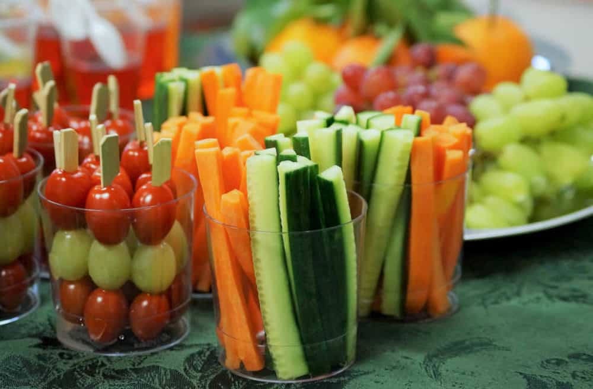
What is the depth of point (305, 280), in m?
0.707
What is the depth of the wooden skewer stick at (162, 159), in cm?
73.3
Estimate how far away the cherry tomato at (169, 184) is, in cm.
75.2
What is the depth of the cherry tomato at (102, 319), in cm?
74.5
